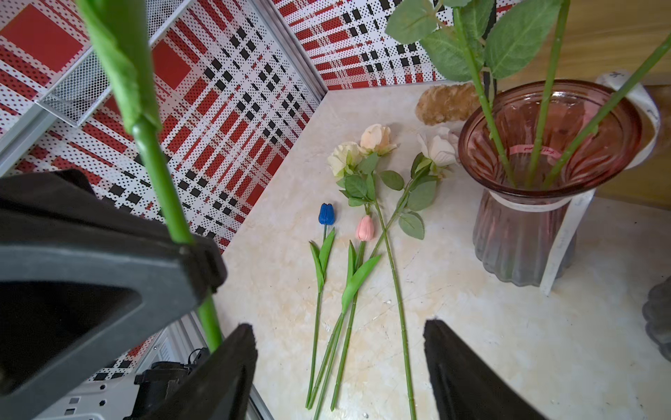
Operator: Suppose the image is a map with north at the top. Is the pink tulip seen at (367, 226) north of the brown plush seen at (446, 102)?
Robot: No.
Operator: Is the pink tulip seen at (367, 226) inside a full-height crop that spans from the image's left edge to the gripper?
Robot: No.
